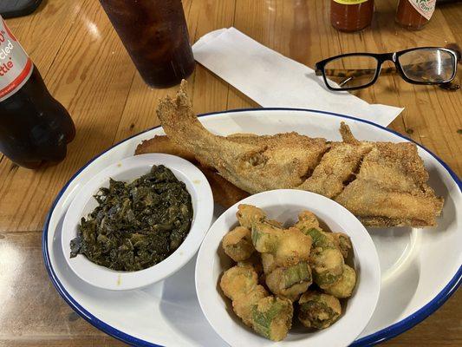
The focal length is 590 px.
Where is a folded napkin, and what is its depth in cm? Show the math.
Pixel: (279, 78)
Opposite edges: (194, 43), (390, 121)
Size in the image = √((390 − 194)² + (121 − 43)²) = 211 px
Physical size ≈ 20.2 cm
Depth = focal length × physical size / size in the image = 590 × 20.2 / 211 = 56.5 cm
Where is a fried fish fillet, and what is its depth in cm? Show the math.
Pixel: (314, 167)
Opposite edges: (163, 126), (441, 201)
Size in the image = √((441 − 163)² + (201 − 126)²) = 288 px
Physical size ≈ 20.5 cm
Depth = focal length × physical size / size in the image = 590 × 20.5 / 288 = 42.0 cm
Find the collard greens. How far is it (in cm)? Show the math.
Pixel: (136, 222)
Opposite edges: (71, 257), (187, 191)
Size in the image = √((187 − 71)² + (257 − 191)²) = 133 px
Physical size ≈ 9.6 cm
Depth = focal length × physical size / size in the image = 590 × 9.6 / 133 = 42.6 cm
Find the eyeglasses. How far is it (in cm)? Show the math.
Pixel: (404, 64)
Opposite edges: (315, 71), (456, 64)
Size in the image = √((456 − 315)² + (71 − 64)²) = 141 px
Physical size ≈ 13.1 cm
Depth = focal length × physical size / size in the image = 590 × 13.1 / 141 = 54.8 cm
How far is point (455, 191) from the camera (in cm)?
41.8
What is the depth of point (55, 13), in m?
0.742
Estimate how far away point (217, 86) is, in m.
0.580
